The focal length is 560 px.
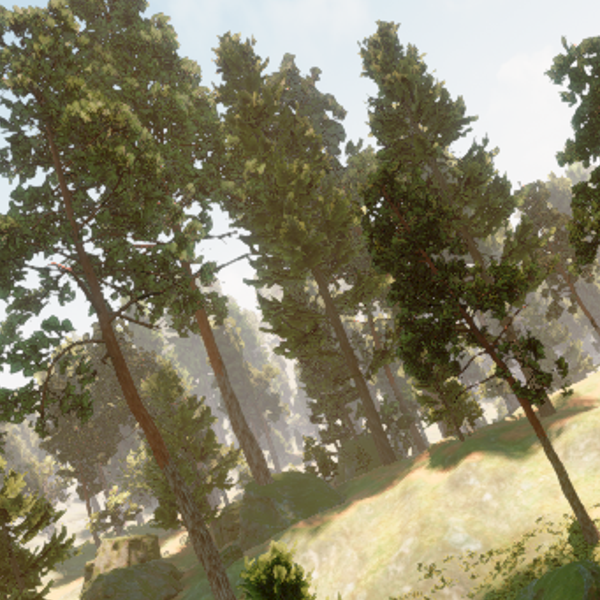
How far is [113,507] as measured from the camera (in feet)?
219

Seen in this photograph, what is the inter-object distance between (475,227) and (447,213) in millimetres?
24309

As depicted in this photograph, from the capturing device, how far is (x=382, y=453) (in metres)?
56.0

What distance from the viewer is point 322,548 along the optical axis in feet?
139

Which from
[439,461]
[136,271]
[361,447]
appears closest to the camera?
[136,271]

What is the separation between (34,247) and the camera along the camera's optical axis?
37519mm

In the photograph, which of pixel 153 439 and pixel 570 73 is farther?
pixel 153 439

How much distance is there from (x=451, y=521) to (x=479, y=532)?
81.3 inches

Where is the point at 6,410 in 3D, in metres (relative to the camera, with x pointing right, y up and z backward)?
(-17.49, -6.51, -34.15)

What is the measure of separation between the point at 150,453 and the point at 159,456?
16.8 metres

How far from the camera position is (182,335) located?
6126 cm

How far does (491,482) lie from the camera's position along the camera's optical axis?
1568 inches

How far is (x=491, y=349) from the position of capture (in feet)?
104

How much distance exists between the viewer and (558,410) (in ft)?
162

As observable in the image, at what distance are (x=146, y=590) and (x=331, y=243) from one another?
35.2m

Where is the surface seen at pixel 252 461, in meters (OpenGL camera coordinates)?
(-4.49, -15.27, -54.34)

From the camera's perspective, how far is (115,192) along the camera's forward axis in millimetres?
39441

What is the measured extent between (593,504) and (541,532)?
3570 millimetres

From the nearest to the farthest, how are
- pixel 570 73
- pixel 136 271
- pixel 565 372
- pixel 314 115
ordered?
pixel 565 372, pixel 570 73, pixel 136 271, pixel 314 115

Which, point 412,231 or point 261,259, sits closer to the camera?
point 412,231

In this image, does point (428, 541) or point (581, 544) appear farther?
point (428, 541)

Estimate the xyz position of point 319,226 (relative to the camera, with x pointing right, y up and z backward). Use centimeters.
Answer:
(211, 809, -6024)

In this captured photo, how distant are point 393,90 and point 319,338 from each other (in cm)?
2519
